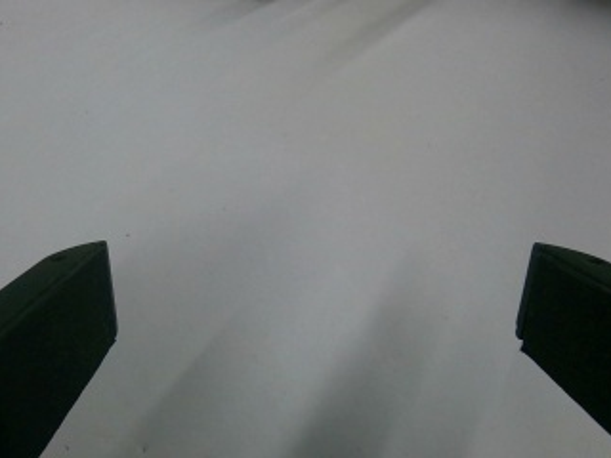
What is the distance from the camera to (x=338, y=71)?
0.733 feet

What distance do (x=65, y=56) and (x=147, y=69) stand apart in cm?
4.1

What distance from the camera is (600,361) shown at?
73mm

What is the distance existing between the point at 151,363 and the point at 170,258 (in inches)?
1.43

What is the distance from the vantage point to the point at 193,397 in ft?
0.374

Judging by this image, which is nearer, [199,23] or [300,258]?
[300,258]

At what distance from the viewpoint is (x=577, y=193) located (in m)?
0.195

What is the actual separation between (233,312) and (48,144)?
0.106 metres

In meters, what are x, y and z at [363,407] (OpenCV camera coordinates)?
(0.017, 0.052, 0.121)

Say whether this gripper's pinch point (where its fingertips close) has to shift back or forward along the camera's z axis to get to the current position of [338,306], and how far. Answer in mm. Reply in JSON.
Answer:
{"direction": "forward", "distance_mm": 26}

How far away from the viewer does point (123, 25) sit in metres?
0.219

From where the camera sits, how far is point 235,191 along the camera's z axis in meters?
0.161

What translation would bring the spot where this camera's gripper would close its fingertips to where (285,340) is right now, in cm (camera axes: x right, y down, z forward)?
(-0.9, 2.8, 1.6)

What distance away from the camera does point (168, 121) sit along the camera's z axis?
0.179m

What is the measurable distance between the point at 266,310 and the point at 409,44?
19.7cm

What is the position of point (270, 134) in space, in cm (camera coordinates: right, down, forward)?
(-1.6, -4.2, 18.5)

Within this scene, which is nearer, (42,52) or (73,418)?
(73,418)

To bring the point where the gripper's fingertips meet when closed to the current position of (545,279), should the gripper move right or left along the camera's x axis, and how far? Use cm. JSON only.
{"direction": "right", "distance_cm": 4.3}

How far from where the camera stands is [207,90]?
19.6cm

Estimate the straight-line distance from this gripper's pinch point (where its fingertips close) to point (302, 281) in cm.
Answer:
3.2

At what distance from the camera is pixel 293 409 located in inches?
4.61

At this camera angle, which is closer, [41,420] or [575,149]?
[41,420]

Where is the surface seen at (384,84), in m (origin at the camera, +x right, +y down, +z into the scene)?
(0.042, -0.077, 0.223)

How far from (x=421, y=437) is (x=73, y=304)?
3.91 inches

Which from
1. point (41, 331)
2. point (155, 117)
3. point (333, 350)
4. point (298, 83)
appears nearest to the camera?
point (41, 331)

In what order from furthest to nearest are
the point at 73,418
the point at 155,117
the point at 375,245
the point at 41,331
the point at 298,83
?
the point at 298,83, the point at 155,117, the point at 375,245, the point at 73,418, the point at 41,331
